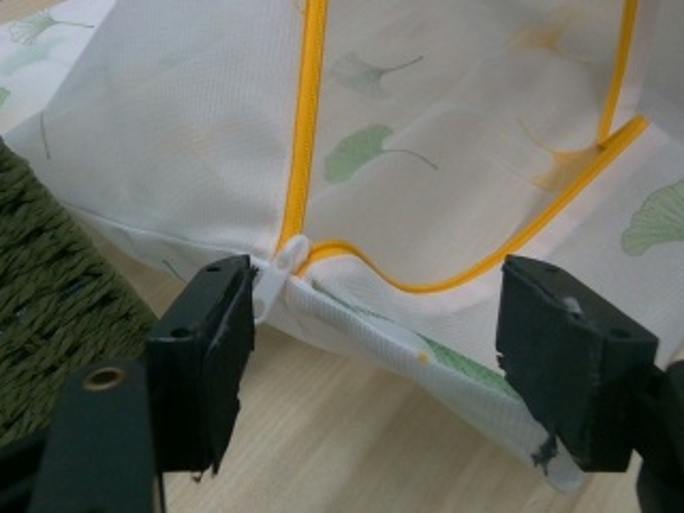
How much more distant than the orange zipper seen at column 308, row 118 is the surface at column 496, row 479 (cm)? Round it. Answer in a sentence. I'd say 3 centimeters.
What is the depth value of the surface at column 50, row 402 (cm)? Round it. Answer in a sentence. Its depth is about 15 centimeters.
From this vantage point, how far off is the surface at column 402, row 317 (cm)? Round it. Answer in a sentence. Its depth is about 19 centimeters.
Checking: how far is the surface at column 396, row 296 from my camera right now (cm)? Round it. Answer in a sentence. The camera is 20 centimeters from the surface at column 396, row 296.
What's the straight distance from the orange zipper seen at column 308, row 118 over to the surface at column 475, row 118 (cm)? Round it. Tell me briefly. Close to 17 centimeters.
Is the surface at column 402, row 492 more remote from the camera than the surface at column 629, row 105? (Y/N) N
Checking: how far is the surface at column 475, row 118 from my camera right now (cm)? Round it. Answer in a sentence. It's roughly 27 centimeters from the lens.
